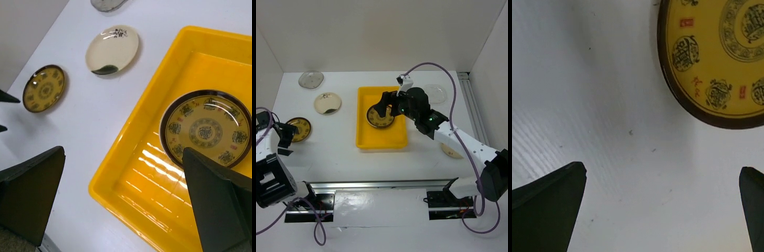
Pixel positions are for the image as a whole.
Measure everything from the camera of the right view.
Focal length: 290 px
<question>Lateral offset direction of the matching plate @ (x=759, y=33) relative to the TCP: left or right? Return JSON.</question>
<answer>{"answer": "right"}</answer>
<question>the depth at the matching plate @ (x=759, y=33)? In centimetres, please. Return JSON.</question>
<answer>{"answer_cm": 19}</answer>
